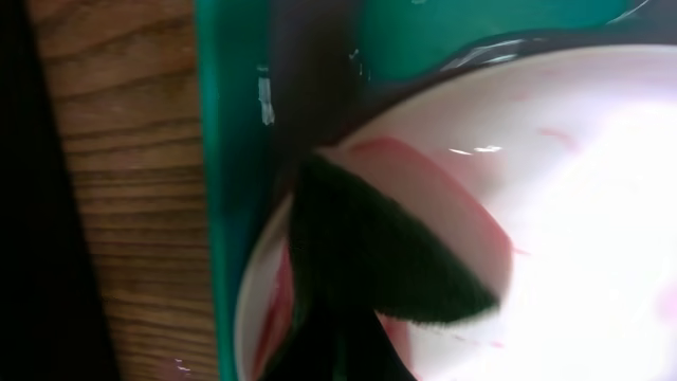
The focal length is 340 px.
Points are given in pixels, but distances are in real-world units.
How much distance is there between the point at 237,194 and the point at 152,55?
4.9 centimetres

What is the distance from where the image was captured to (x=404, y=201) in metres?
0.101

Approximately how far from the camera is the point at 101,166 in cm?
11.7

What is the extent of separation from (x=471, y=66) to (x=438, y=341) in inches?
3.73

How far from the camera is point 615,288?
0.112 meters

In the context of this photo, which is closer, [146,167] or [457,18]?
[457,18]

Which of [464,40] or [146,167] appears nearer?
[464,40]

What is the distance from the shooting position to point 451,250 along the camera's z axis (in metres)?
0.109

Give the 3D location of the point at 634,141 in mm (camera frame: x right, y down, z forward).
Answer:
(83, -14, 96)

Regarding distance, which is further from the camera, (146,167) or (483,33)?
(146,167)

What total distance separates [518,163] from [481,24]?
4.0 centimetres

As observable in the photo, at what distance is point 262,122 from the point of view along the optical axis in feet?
0.343

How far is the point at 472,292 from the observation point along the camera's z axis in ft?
0.378

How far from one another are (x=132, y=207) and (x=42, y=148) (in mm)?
32

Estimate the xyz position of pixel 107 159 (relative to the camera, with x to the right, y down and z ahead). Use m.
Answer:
(-0.079, -0.011, 0.116)

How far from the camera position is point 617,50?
0.285 ft

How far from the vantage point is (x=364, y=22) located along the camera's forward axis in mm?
92
